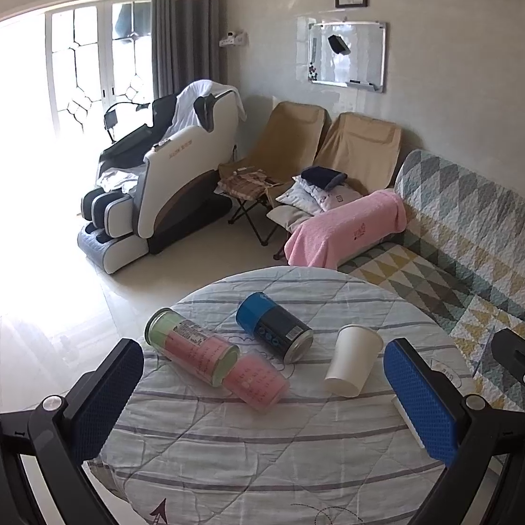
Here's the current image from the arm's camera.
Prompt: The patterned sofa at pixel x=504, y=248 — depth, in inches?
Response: Estimated at 36 in.

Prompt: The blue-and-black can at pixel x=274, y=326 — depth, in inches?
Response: Estimated at 16 in.

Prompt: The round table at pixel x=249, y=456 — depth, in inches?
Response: Estimated at 12 in.

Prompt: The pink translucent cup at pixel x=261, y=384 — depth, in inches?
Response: Estimated at 13 in.

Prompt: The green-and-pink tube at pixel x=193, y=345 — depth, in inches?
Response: Estimated at 15 in.

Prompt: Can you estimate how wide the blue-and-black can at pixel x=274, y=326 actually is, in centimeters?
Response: Probably around 6 cm.

